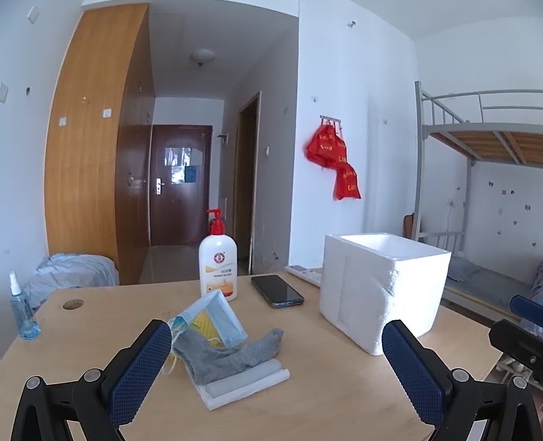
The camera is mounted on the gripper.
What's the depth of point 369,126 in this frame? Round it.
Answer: about 7 feet
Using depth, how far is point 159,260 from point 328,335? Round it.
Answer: about 11 feet
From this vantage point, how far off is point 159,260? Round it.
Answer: about 10 feet
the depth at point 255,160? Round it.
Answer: about 8 feet
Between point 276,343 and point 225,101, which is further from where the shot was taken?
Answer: point 225,101
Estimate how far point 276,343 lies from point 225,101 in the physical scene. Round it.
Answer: about 14 feet
